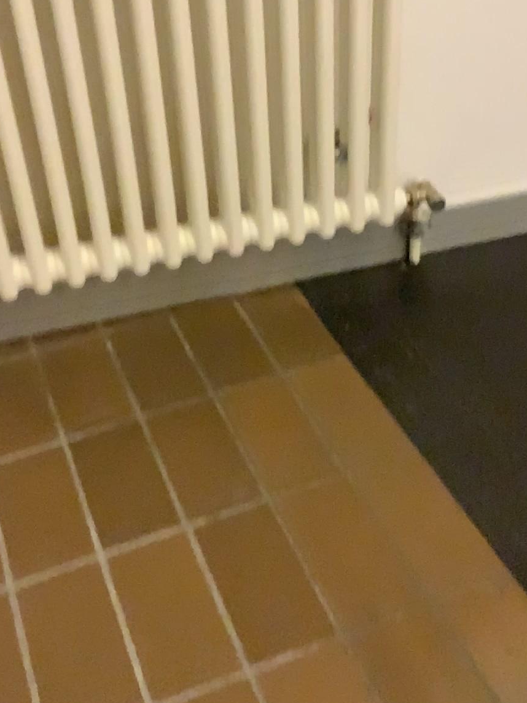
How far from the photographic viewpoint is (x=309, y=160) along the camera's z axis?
135cm

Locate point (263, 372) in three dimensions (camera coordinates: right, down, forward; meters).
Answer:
(0.00, 0.03, 1.36)

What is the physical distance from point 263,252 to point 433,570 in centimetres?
54

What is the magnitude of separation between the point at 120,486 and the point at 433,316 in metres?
0.54

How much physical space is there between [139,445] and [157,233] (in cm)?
30

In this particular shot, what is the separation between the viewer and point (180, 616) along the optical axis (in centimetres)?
109

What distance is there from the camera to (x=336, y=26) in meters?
1.25

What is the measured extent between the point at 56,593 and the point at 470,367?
62 cm

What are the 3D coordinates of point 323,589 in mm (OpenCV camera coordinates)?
(66, 259, 1108)

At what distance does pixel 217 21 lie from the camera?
1174mm

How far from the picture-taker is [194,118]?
1.27 meters

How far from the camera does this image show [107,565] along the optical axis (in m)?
1.13

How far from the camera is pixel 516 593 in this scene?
3.61ft

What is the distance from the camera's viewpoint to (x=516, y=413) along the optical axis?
131 cm

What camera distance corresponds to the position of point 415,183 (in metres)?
1.50

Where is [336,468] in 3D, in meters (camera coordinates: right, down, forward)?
(0.09, 0.14, 1.24)
